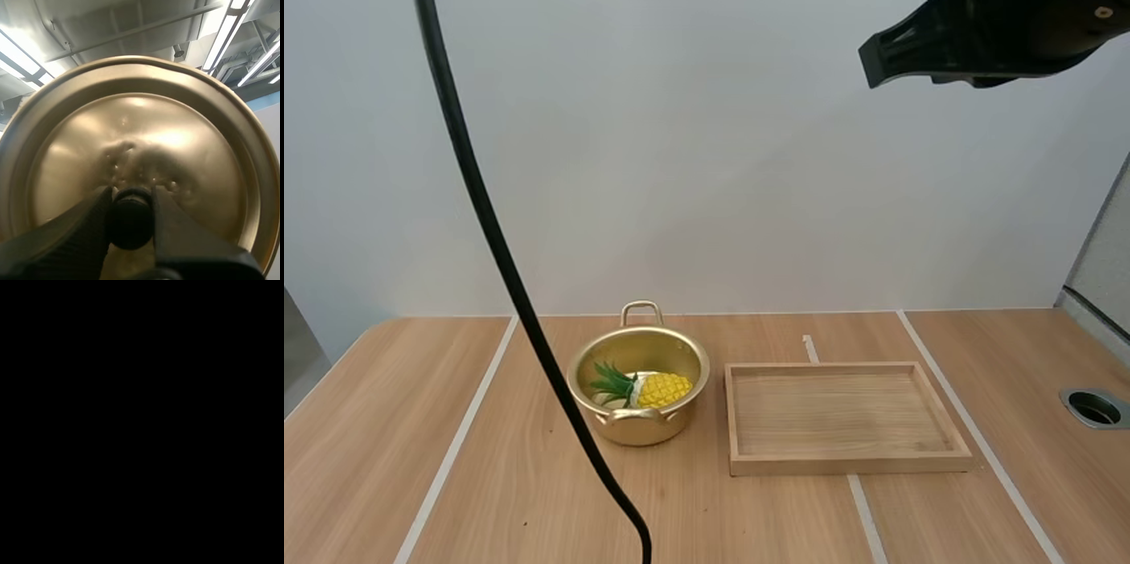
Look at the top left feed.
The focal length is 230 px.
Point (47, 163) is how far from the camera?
Maybe 0.15 m.
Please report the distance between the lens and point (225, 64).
Looks like 4.17 m.
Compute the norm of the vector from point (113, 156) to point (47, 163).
0.04 m or so.
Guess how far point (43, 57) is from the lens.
Looks like 2.43 m.
